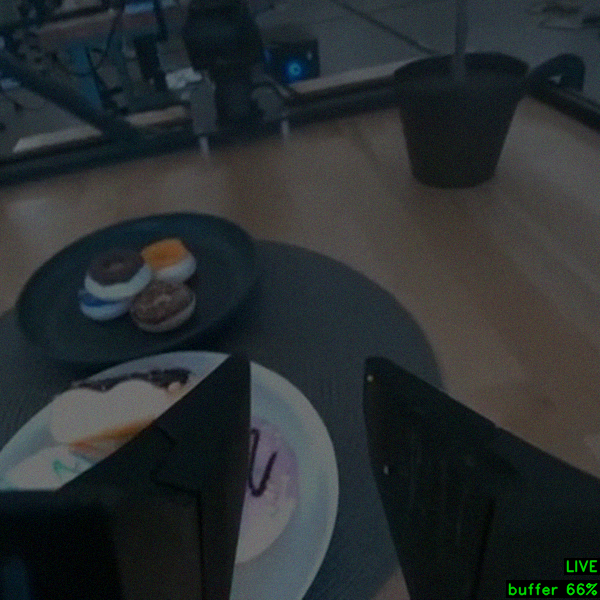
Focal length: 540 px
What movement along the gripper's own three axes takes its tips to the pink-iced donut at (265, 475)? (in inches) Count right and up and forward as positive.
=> (-0.3, -4.5, 4.6)
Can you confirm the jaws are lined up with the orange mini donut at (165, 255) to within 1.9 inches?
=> No
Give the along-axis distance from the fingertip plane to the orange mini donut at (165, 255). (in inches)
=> 13.1
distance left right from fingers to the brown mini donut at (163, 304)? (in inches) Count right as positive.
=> -3.3
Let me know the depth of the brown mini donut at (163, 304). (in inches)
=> 15.9
